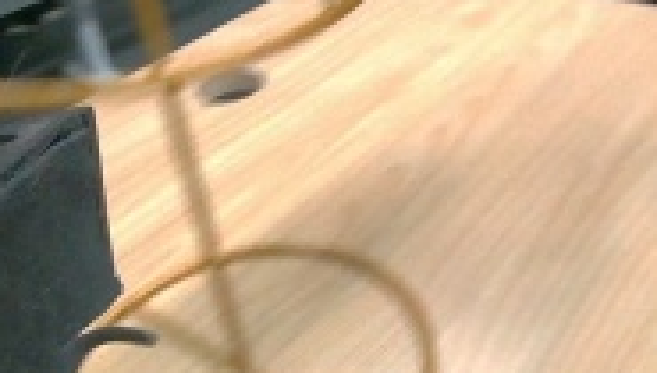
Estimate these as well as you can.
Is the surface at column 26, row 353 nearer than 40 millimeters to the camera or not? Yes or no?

No.

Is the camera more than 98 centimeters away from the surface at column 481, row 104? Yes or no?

No.

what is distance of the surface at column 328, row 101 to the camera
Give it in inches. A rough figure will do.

Roughly 20 inches.

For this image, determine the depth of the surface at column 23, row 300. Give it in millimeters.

Roughly 79 millimeters.

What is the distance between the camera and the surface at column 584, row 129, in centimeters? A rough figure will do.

Roughly 44 centimeters.

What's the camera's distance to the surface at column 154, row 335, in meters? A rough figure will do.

Roughly 0.36 meters.

